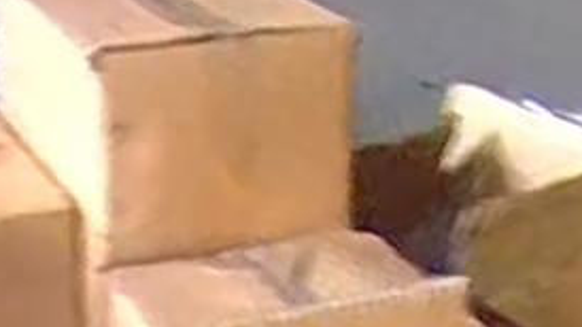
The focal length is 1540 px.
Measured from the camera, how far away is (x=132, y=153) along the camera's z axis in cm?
109.3

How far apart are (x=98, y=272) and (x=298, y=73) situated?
207mm

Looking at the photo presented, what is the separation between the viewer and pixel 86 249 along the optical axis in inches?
43.95

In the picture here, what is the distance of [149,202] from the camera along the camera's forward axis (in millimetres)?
1107

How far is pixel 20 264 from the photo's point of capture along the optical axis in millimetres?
1100

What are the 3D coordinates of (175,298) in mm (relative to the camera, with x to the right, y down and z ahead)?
(-83, 96, 1100)

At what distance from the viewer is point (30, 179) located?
3.798ft

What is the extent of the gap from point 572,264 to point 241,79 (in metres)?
0.483

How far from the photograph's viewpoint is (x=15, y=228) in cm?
109.6

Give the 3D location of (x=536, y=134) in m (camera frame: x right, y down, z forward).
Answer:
(0.256, -0.031, 1.639)

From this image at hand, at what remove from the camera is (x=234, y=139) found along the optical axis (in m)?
1.119

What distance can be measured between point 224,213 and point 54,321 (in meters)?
0.148

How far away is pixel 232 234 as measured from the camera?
1.139 m

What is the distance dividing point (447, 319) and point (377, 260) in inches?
11.31

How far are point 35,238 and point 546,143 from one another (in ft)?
2.318

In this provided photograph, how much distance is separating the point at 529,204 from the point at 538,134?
0.224 meters

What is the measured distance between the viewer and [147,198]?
3.633ft

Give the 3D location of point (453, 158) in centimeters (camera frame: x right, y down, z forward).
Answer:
(17.9, -0.6, 172.2)
